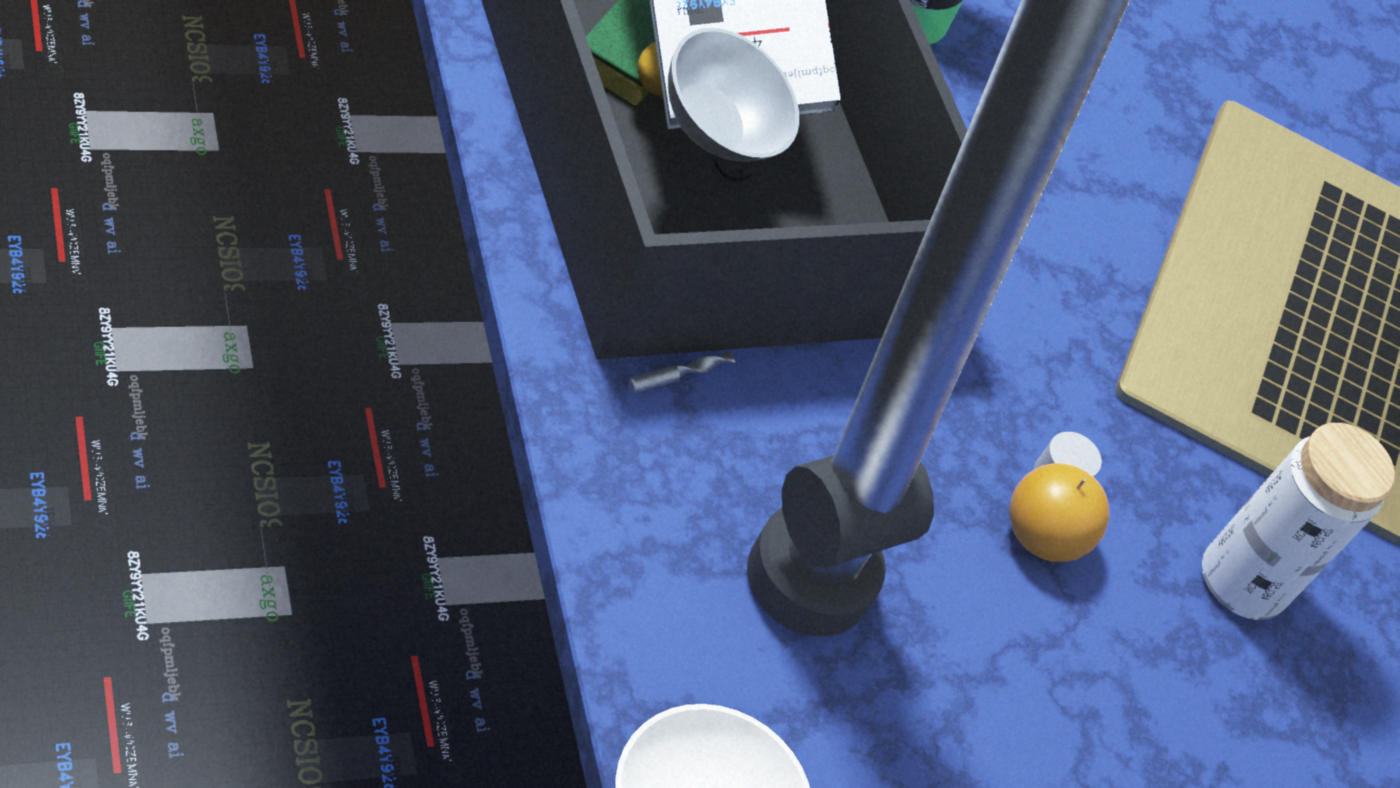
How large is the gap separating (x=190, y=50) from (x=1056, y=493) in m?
1.591

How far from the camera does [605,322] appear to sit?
1.512 metres

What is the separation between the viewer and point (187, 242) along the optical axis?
8.573ft

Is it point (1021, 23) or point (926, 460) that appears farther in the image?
point (926, 460)

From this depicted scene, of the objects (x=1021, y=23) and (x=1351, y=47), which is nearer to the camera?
(x=1021, y=23)

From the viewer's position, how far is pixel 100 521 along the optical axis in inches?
93.69

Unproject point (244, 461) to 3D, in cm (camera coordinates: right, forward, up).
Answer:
(-48.1, 247.0, -7.1)

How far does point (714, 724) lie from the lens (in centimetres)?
137.5

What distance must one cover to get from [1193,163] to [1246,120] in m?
0.067

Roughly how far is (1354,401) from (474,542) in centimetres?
108.3

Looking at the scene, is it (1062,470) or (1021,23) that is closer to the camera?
(1021,23)

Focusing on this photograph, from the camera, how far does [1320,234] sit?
178.9 cm

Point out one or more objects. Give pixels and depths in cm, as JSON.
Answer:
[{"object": "jar", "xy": [1298, 520], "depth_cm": 147.7}, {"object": "laptop", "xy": [1275, 303], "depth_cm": 173.2}]

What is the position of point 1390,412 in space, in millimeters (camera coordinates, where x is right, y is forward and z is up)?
(501, 1700, -13)

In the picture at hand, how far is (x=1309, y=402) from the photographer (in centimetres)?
168.3

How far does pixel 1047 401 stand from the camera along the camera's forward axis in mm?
1626

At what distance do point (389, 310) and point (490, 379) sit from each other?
140 mm

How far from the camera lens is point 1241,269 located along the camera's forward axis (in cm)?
174.2
